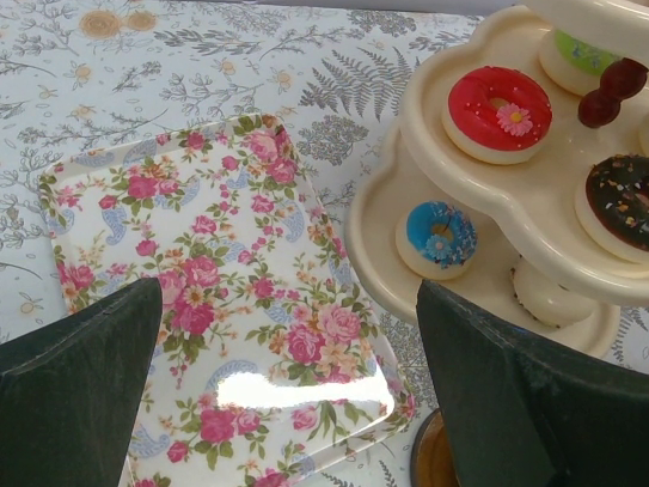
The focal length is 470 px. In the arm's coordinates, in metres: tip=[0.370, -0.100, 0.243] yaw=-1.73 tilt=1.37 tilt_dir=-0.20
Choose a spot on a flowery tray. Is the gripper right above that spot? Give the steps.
Flowery tray: at (275, 379)
Where the gripper would land: (243, 400)
Offset right in the image ≈ 0.023 m
Offset up in the image ≈ 0.015 m
Image right, in the arm's axes = (cos(yaw), sin(yaw)) = (cos(-1.73), sin(-1.73)) = (-0.159, -0.987)
Image up, in the arm's axes = (-sin(yaw), cos(yaw)) = (0.987, -0.159)
Move = offset right × image right + offset up × image up = 0.023 × (-0.159, -0.987) + 0.015 × (0.987, -0.159) = (0.011, -0.025) m
Goal = tip + move = (0.370, -0.100) + (0.011, -0.025) = (0.381, -0.125) m
Distance to move = √(0.011² + (-0.025)²) = 0.027 m
Lined up (within 0.02 m)? 0.027 ≥ 0.02, so no
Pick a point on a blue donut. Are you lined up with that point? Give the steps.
Blue donut: at (445, 251)
Where the gripper would land: (243, 400)
Offset right in the image ≈ 0.153 m
Offset up in the image ≈ 0.112 m
Image right, in the arm's axes = (cos(yaw), sin(yaw)) = (cos(-1.73), sin(-1.73)) = (-0.159, -0.987)
Image up, in the arm's axes = (-sin(yaw), cos(yaw)) = (0.987, -0.159)
Move = offset right × image right + offset up × image up = 0.153 × (-0.159, -0.987) + 0.112 × (0.987, -0.159) = (0.086, -0.169) m
Goal = tip + move = (0.370, -0.100) + (0.086, -0.169) = (0.456, -0.269) m
Distance to move = √(0.086² + (-0.169)²) = 0.190 m
Lined up (within 0.02 m)? 0.190 ≥ 0.02, so no
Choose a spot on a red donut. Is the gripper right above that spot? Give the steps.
Red donut: at (514, 126)
Where the gripper would land: (243, 400)
Offset right in the image ≈ 0.142 m
Offset up in the image ≈ 0.132 m
Image right, in the arm's axes = (cos(yaw), sin(yaw)) = (cos(-1.73), sin(-1.73)) = (-0.159, -0.987)
Image up, in the arm's axes = (-sin(yaw), cos(yaw)) = (0.987, -0.159)
Move = offset right × image right + offset up × image up = 0.142 × (-0.159, -0.987) + 0.132 × (0.987, -0.159) = (0.108, -0.161) m
Goal = tip + move = (0.370, -0.100) + (0.108, -0.161) = (0.478, -0.261) m
Distance to move = √(0.108² + (-0.161)²) = 0.194 m
Lined up (within 0.02 m)? 0.194 ≥ 0.02, so no
